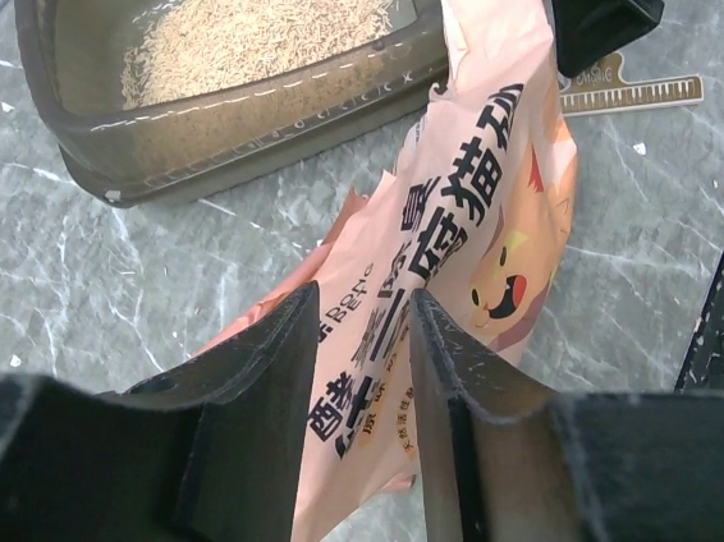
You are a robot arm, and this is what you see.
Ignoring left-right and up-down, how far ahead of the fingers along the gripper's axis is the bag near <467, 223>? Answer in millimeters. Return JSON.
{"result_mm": 41}
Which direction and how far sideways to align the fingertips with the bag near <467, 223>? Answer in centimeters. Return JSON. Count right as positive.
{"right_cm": 3.6}
